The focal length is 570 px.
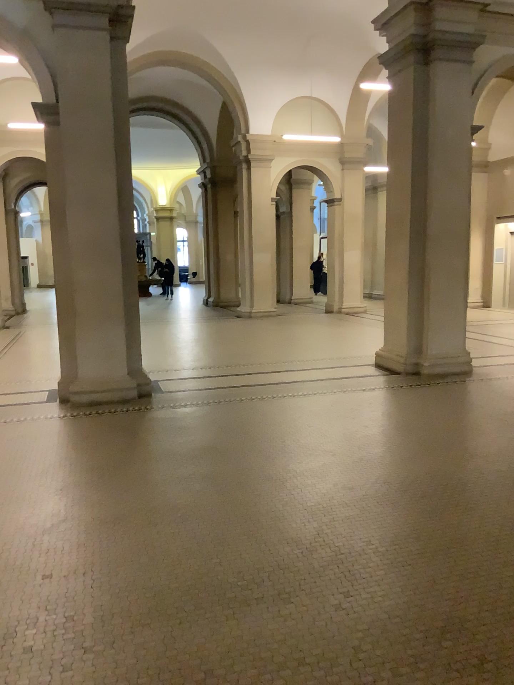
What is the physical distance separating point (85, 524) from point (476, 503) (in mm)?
2362

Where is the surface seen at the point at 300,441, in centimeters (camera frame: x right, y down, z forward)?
(37, 89, 473)

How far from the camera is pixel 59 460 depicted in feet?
14.4

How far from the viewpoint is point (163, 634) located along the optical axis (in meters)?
2.34

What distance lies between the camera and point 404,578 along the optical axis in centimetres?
271

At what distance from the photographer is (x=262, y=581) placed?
2711mm

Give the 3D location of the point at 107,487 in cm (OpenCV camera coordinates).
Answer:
(-101, 104, 387)

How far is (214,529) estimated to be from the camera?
3.24 meters

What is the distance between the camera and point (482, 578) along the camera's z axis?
106 inches

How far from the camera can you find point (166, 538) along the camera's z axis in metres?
3.15

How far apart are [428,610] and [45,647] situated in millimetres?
1604

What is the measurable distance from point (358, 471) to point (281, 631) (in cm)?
185

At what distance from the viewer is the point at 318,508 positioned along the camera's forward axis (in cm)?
348

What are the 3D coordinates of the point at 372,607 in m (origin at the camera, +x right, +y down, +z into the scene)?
(0.51, 1.19, 2.49)

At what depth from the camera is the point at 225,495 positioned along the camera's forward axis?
12.2 feet

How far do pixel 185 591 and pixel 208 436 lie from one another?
2288 millimetres
